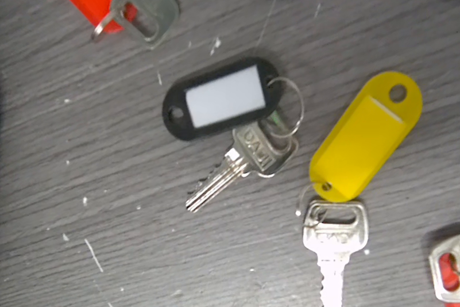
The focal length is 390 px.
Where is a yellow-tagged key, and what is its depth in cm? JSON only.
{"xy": [379, 118], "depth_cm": 14.0}
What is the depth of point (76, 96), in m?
0.17
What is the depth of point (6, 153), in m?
0.18
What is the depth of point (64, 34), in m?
0.16
